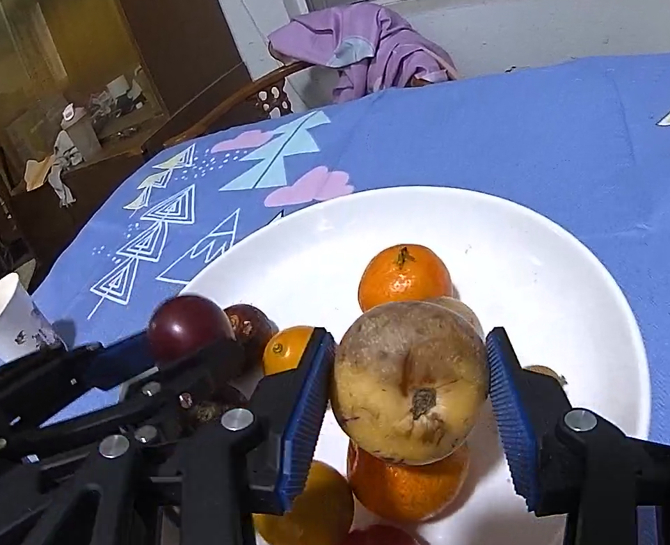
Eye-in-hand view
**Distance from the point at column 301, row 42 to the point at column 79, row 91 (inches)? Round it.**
roughly 40 inches

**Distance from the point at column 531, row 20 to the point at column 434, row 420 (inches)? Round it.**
roughly 47 inches

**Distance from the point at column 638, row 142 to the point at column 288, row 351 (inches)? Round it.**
roughly 11 inches

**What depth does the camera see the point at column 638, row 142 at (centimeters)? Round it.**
roughly 25 centimeters

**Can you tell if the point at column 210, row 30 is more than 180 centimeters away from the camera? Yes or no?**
no

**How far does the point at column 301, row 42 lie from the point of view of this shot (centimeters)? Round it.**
roughly 96 centimeters

